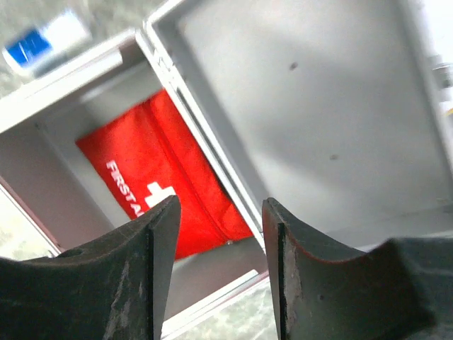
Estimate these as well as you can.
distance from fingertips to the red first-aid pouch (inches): 6.6
